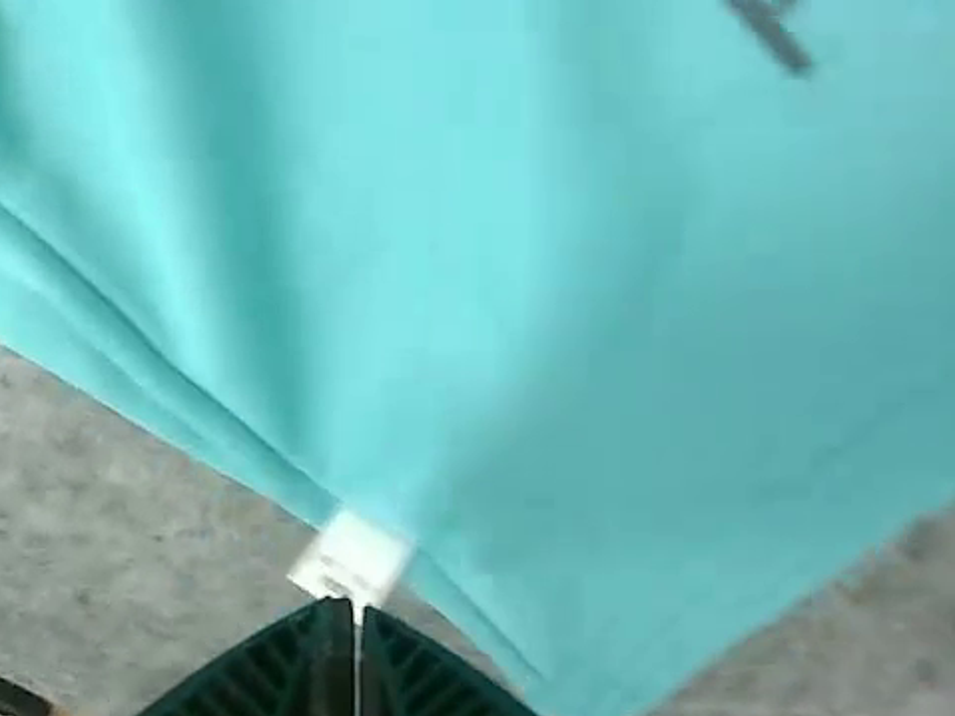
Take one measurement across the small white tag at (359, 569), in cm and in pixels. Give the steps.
Actual size ≈ 1.6 cm
Opposite edges: (314, 542), (391, 588)
Size in the image = √((391 - 314)² + (588 - 542)²) = 90 px
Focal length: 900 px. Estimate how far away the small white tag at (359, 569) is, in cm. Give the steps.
Distance = focal length × actual size / size in the image = 900 × 1.6 / 90 = 16.0 cm
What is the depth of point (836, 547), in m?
0.154
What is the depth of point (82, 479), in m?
0.167
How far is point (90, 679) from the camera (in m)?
0.195
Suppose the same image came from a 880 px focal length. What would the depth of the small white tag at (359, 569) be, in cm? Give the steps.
Distance = focal length × actual size / size in the image = 880 × 1.6 / 90 = 15.6 cm
